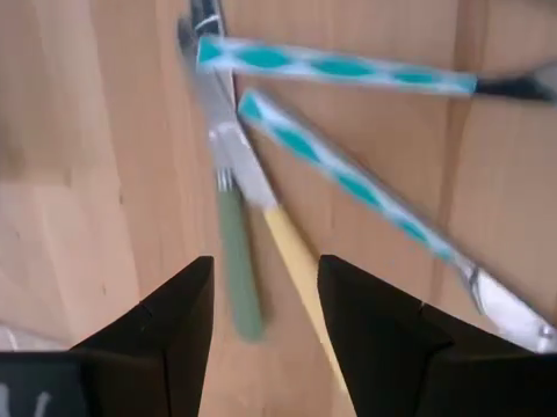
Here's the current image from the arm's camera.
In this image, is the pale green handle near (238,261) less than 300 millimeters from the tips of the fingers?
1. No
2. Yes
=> 2.
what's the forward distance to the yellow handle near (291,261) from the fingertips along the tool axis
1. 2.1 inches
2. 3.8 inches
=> 2.
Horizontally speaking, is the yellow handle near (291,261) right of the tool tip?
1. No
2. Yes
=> 2.
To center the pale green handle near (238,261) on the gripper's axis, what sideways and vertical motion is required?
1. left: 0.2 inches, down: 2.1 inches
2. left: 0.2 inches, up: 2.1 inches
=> 1.
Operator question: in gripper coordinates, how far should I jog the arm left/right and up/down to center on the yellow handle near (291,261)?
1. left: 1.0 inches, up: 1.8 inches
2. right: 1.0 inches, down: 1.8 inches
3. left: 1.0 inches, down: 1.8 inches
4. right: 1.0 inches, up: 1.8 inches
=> 2.
